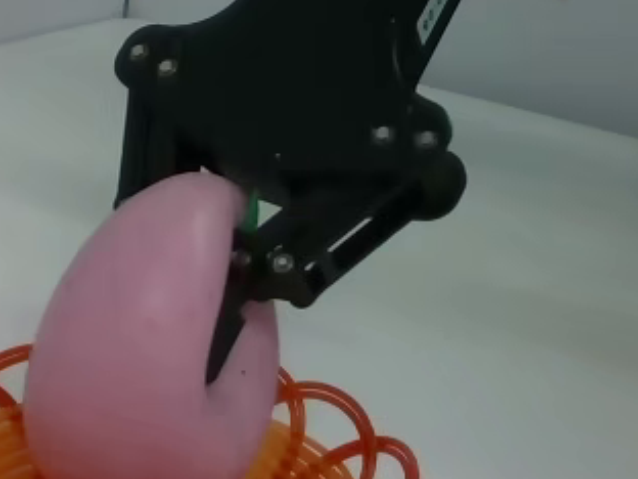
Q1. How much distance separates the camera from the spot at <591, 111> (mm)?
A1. It's about 802 millimetres away.

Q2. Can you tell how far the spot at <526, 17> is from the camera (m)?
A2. That's 0.793 metres.

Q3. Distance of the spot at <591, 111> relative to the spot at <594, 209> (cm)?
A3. roughly 18.7 centimetres

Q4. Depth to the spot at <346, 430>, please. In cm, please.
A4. It's about 38.4 centimetres away.

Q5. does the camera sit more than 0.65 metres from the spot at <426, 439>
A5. No

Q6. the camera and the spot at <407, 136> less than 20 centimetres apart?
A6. No

